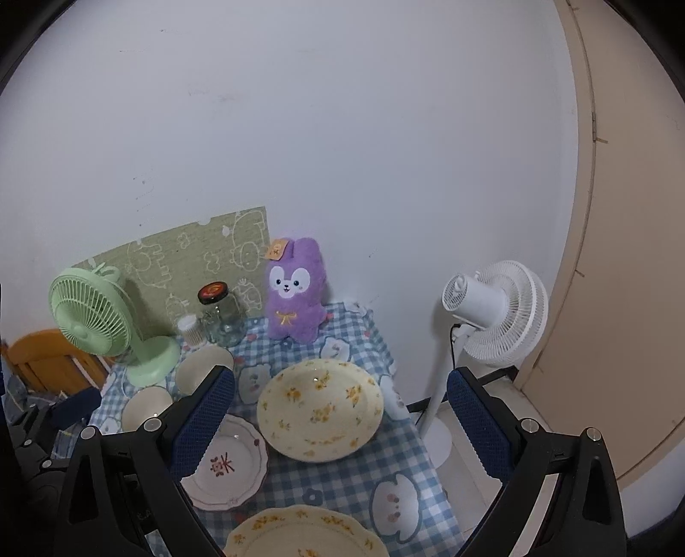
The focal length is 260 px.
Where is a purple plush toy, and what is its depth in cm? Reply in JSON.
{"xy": [296, 312], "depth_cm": 53.3}
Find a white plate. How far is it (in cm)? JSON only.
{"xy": [201, 362], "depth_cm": 45.8}
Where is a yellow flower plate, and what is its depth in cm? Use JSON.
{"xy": [320, 408], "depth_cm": 42.0}
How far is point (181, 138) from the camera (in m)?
0.40
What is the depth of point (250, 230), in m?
0.54
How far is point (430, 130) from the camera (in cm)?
50.3
